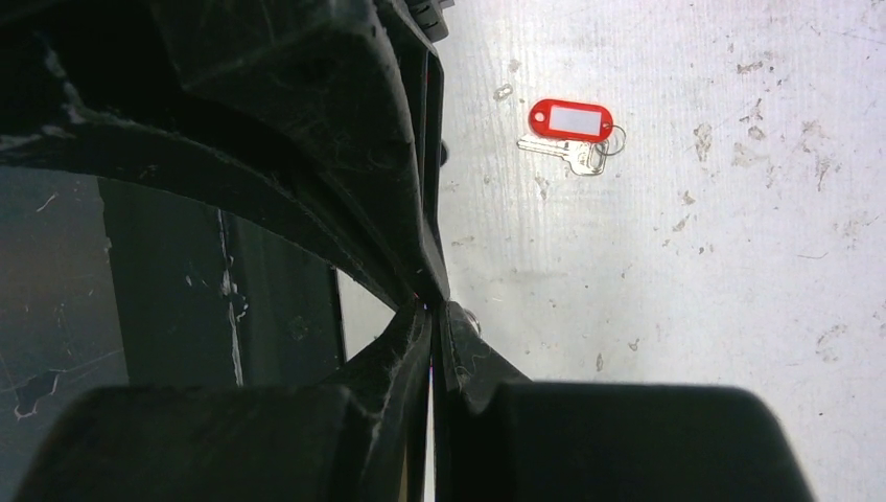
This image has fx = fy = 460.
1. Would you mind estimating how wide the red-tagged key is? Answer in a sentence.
The physical width of the red-tagged key comes out to 2.1 centimeters.
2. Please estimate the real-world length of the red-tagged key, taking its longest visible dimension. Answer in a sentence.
The estimated length of the red-tagged key is 4.9 centimeters.
